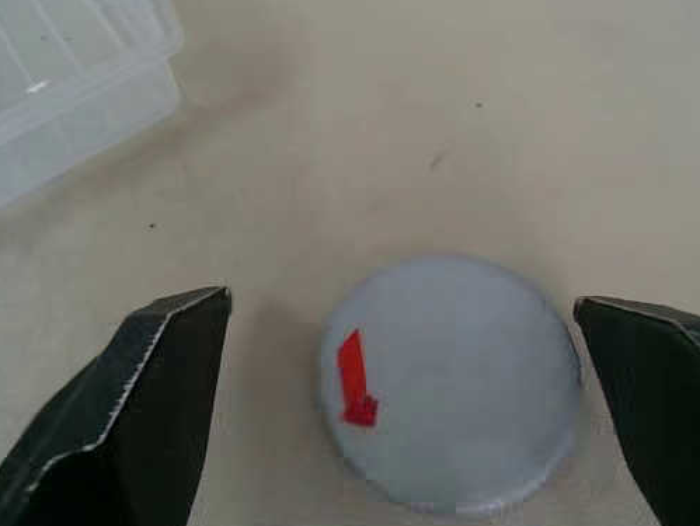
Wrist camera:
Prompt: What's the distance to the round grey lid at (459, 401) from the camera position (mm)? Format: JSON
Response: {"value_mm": 97}

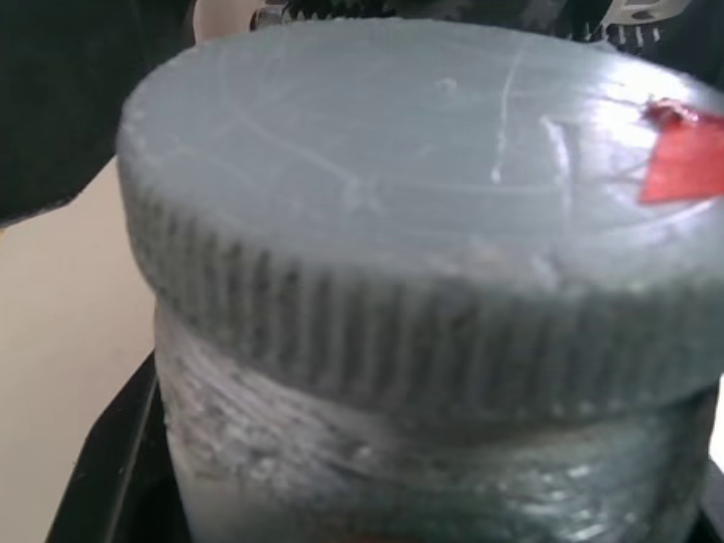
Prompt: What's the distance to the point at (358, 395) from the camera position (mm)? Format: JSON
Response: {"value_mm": 52}

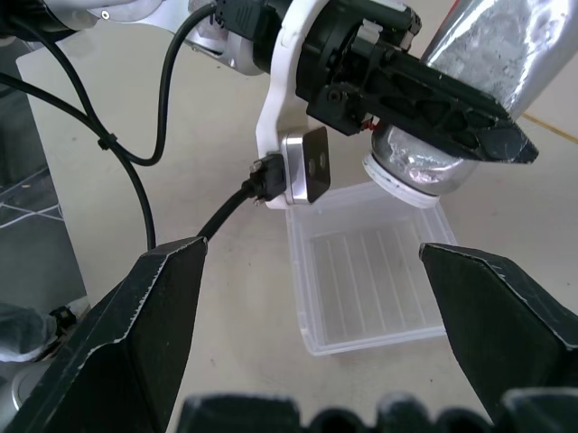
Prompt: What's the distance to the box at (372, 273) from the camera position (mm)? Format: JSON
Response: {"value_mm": 261}

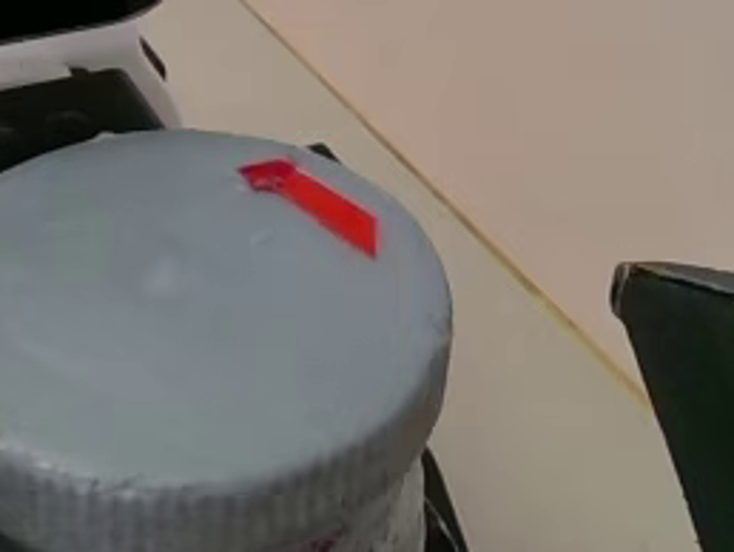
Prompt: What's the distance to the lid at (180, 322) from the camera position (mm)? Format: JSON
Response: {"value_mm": 91}

